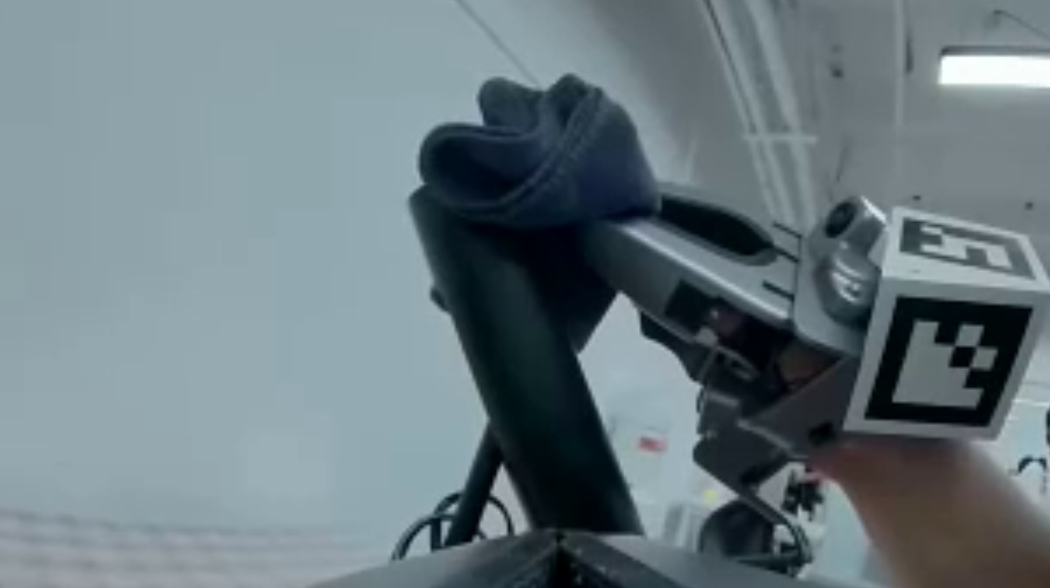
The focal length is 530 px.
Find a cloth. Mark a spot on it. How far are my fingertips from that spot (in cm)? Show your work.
Where the fingertips would meet: at (588, 514), depth: about 11.0 cm
Cloth: at (530, 148), depth: about 19.8 cm
Forward = object depth - fingertip depth = 19.8 - 11.0 = 8.8 cm
Right of the fingertips: about -1.6 cm
Down from the fingertips: about -10.0 cm
Straight-line distance = sqrt(forward^2 + right^2 + down^2) = sqrt(8.8^2 + (-1.6)^2 + (-10.0)^2) = 13.4 cm
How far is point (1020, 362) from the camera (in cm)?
15.4
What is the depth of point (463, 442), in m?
1.54
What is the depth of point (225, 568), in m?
0.72
